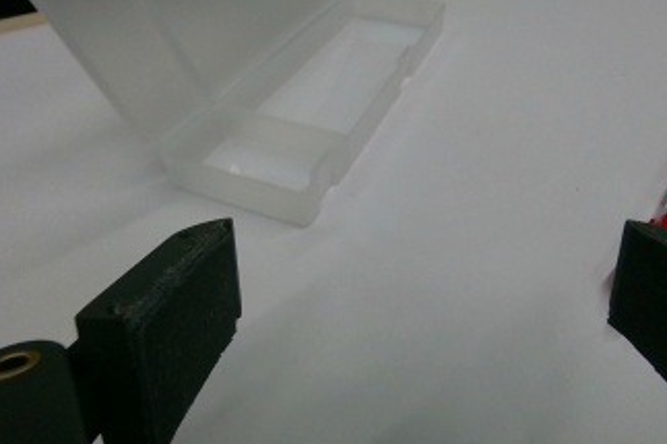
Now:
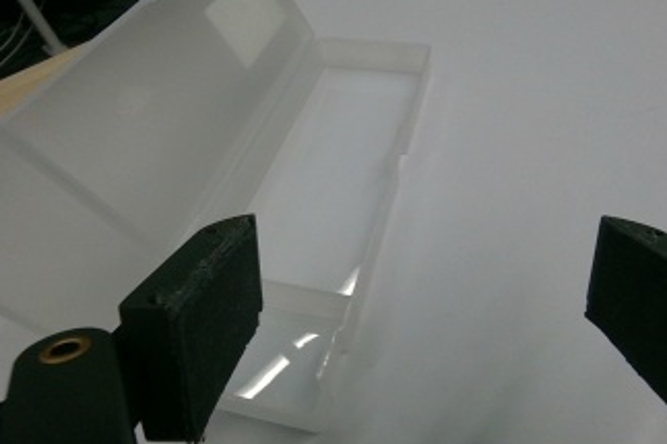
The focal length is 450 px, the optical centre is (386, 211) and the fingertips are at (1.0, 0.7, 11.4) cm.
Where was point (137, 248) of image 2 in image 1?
[194, 89]
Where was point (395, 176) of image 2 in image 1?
[397, 91]
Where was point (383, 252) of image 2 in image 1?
[377, 133]
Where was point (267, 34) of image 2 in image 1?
out of view
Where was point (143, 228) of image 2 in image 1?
[202, 73]
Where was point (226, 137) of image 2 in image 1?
[268, 31]
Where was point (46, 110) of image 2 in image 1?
out of view
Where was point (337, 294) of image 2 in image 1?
[335, 132]
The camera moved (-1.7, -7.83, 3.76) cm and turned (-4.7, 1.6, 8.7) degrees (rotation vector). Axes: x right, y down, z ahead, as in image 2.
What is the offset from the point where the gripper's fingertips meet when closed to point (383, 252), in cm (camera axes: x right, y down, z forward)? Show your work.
Same point in image 1: (377, 133)
Lens distortion: small
Corrected for the turn = (377, 133) rotated by (4.7, -1.6, -8.7) degrees = (349, 98)
Parallax in y = 98 - 252 = -154 px
Pixels from centre = 98 - 211 = -113 px
Depth = (focal length * move down - pixels from centre * move ahead) / parallax = (450 * (-7.83) - (-113) * 3.76) / (-154) = (-3523.5 - (-424.88)) / (-154) = -3098.62 / (-154) = 20.1 cm
Right of the camera = (x - centre x) * depth / focal length = (383 - 386) * 20.1 / 450 = -0.1 cm
Down from the camera = (y - centre y) * depth / focal length = (252 - 211) * 20.1 / 450 = 1.8 cm
From the fingertips = (right, down, depth) - fingertips = (-0.1, 1.8, 20.1) - (1.0, 0.7, 11.4) = (-1.1, 1.1, 8.7) cm
Between the fingers? no
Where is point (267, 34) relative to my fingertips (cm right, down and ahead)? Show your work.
Same point in image 1: out of view, so can't triangulate
Estimated depth: about 24.6 cm
Right of the camera = (x - centre x) * depth / focal length = (267 - 386) * 24.6 / 450 = -6.5 cm
Down from the camera = (y - centre y) * depth / focal length = (34 - 211) * 24.6 / 450 = -9.7 cm
From the fingertips = (right, down, depth) - fingertips = (-6.5, -9.7, 24.6) - (1.0, 0.7, 11.4) = (-7.5, -10.4, 13.2) cm
Between the fingers? no
